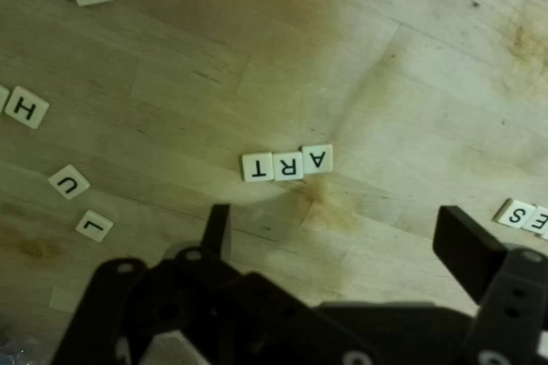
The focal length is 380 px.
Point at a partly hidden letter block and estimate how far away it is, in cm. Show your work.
Pixel: (93, 226)
Edge pixels: (81, 219), (106, 233)
Size in pixels = √((106 - 81)² + (233 - 219)²) = 29 px
Actual size ≈ 1.8 cm
Depth = focal length × actual size / size in pixels = 380 × 1.8 / 29 = 23.6 cm
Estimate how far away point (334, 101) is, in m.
0.224
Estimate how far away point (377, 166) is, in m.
0.245
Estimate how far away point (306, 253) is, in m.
0.276
